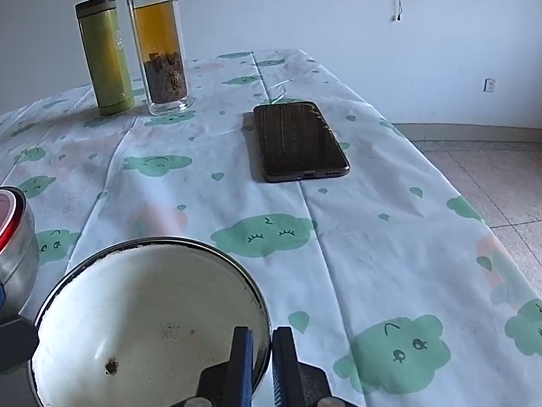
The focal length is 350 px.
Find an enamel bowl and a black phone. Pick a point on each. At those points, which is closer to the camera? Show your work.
Enamel bowl: pixel (132, 326), depth ≈ 16.7 cm
Black phone: pixel (296, 141), depth ≈ 32.5 cm
Compare the depths: 16.7 < 32.5
Closer to the camera: enamel bowl
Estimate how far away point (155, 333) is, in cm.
16.7
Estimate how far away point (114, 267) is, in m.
0.16
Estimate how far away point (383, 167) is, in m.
0.29
